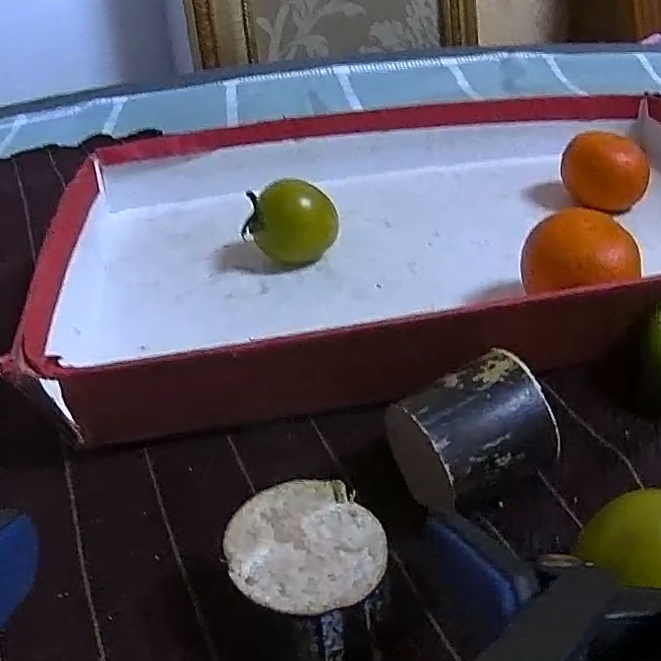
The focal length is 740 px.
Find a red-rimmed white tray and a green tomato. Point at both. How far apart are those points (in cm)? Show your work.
Red-rimmed white tray: pixel (156, 326), depth ≈ 27.3 cm
Green tomato: pixel (293, 223), depth ≈ 28.6 cm
Offset in the image plane ≈ 6.6 cm
Depth offset = 28.6 − 27.3 = 1.3 cm
Total distance = √(offset in the image plane² + depth offset²) = √(6.6² + 1.3²) = 6.7 cm
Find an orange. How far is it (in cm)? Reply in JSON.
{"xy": [605, 170], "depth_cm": 29.3}
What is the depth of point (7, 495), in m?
0.210
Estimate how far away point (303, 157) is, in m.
0.364
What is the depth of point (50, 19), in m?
0.864
